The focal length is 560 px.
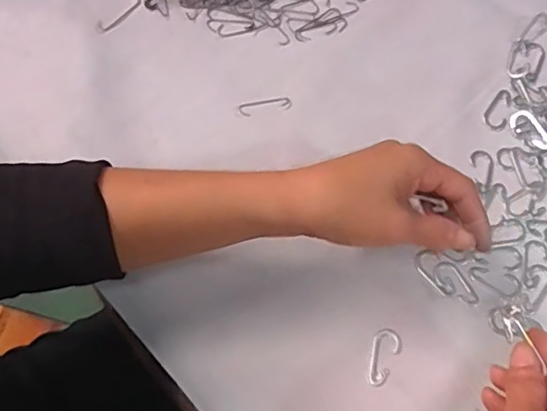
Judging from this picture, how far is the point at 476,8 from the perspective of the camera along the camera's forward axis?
0.454 meters

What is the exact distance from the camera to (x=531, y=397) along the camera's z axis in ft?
0.931

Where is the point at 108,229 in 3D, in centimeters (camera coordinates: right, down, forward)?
(-9.1, 1.3, 31.9)

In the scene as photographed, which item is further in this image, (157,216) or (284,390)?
(284,390)

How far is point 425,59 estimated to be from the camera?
0.445 metres

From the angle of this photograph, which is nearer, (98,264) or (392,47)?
(98,264)

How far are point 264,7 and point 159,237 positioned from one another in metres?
0.232

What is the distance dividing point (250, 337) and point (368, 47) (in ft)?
0.806

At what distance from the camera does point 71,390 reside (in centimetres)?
42.7

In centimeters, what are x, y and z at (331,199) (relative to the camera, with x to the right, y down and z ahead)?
(3.2, -0.3, 30.5)

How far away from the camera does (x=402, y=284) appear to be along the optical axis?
1.304 ft

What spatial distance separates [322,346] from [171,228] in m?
0.139

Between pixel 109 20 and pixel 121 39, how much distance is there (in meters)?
0.017

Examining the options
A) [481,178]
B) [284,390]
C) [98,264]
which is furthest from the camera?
[481,178]

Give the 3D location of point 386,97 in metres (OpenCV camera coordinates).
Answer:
(0.090, -0.086, 0.436)

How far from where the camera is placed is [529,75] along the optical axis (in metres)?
0.433

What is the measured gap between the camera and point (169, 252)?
0.339 m

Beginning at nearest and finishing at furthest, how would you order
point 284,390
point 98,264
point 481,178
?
1. point 98,264
2. point 284,390
3. point 481,178

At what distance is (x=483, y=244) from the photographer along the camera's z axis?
0.333 metres

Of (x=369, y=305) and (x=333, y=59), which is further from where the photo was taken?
(x=333, y=59)

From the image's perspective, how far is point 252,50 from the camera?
0.448 metres

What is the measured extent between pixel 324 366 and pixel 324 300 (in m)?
0.043

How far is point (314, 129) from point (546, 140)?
18.0cm
